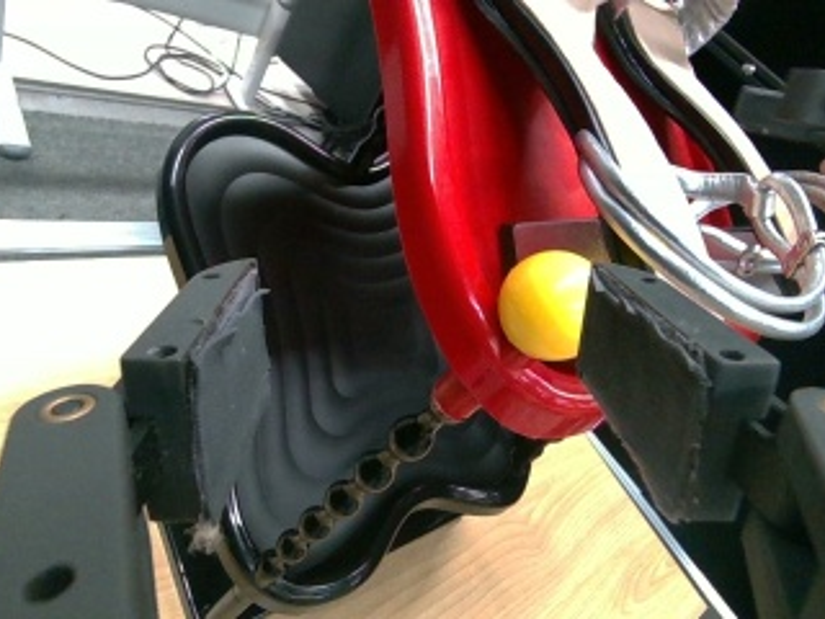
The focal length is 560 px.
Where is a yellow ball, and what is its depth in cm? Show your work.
Pixel: (542, 292)
Edges: (533, 356), (549, 251)
Size in pixels = sqrt((549 - 533)**2 + (356 - 251)**2) = 106 px
True size ~ 3.0 cm
Depth = focal length * true size / size in pixels = 560 * 3.0 / 106 = 15.8 cm
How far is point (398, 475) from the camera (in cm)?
38.6
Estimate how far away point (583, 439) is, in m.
0.711
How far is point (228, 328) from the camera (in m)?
0.087
